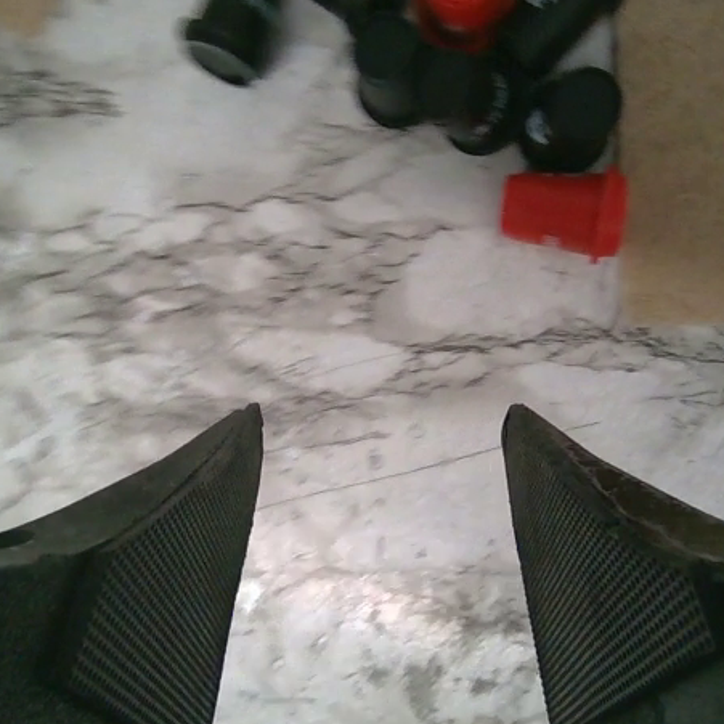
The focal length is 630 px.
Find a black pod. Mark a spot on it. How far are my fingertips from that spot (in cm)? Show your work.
Where the fingertips would meet: pixel (368, 427), depth ~ 14.9 cm
Black pod: pixel (230, 40), depth ~ 23.2 cm
Forward = object depth - fingertip depth = 23.2 - 14.9 = 8.3 cm
Right of the fingertips ~ -5.4 cm
Down from the fingertips ~ -13.3 cm
Total distance = sqrt(forward**2 + right**2 + down**2) = sqrt(8.3**2 + (-5.4)**2 + (-13.3)**2) = 16.6 cm
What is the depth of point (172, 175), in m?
0.27
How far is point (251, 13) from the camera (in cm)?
23.6
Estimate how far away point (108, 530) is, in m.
0.08
